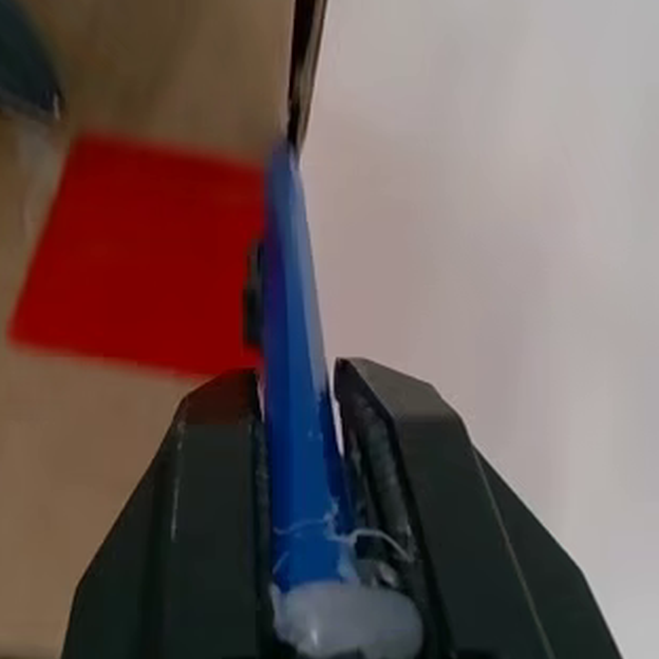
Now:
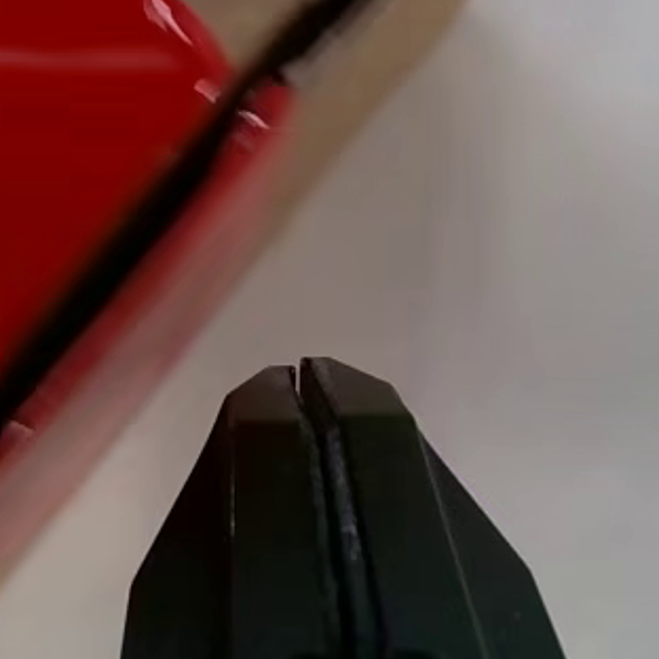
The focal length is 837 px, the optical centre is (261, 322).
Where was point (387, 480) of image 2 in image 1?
on the gripper
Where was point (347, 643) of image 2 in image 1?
on the gripper
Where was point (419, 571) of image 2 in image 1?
on the gripper
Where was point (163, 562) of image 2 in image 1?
on the gripper
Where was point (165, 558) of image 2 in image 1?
on the gripper
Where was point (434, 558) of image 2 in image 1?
on the gripper
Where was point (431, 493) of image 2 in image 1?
on the gripper
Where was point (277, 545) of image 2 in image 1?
on the gripper
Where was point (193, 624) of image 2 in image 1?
on the gripper
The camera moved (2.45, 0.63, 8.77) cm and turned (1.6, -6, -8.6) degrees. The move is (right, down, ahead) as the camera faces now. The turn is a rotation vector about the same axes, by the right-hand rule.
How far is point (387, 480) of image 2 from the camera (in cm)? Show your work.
Same point in image 1: it moves with the camera, so can't triangulate
Estimated depth ≈ 6.8 cm
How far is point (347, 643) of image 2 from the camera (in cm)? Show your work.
Same point in image 1: it moves with the camera, so can't triangulate
Estimated depth ≈ 6.0 cm
